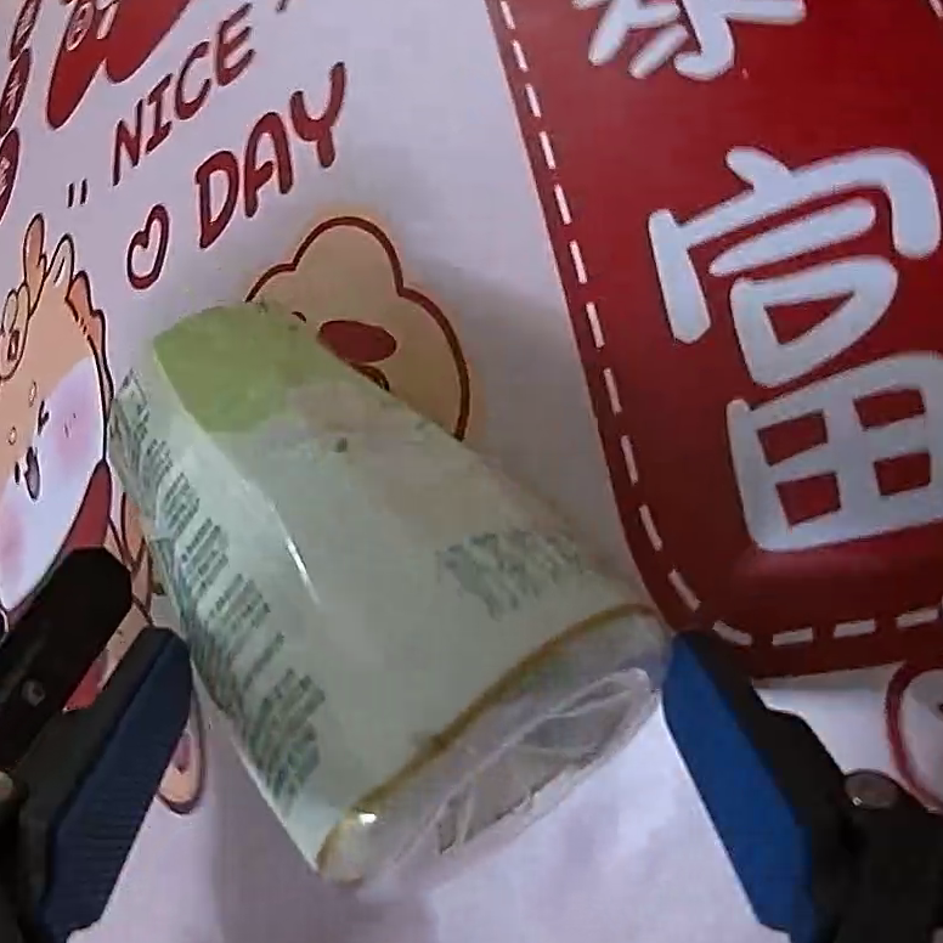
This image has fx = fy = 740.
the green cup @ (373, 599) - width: 5.9cm
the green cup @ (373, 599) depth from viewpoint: 9.9cm
